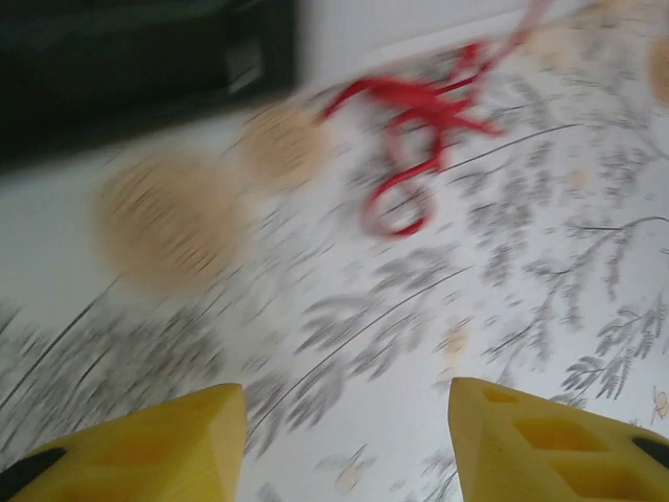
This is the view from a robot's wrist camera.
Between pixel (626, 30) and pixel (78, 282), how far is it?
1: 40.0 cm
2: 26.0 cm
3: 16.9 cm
2

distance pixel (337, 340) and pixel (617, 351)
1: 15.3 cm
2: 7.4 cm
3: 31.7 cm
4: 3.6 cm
1

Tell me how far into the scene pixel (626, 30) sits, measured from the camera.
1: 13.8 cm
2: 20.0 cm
2

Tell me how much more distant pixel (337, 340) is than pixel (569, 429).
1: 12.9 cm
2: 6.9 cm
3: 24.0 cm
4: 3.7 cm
2

